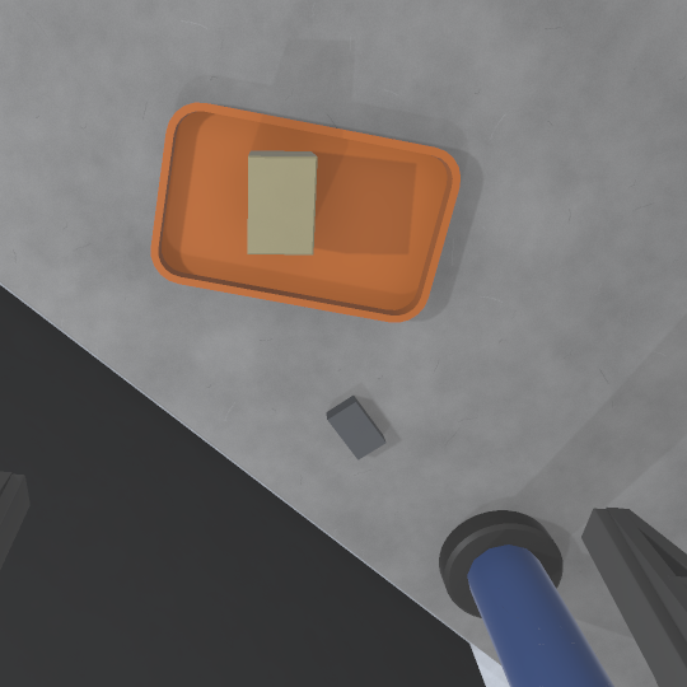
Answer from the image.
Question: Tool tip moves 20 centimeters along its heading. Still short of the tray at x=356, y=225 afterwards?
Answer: Yes.

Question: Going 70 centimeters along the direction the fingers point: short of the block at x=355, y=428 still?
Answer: No.

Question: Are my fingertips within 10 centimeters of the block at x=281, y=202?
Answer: No.

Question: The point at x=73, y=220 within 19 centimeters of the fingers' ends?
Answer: No.

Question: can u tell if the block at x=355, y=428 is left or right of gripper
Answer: right

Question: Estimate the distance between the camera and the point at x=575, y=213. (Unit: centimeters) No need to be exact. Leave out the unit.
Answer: 43

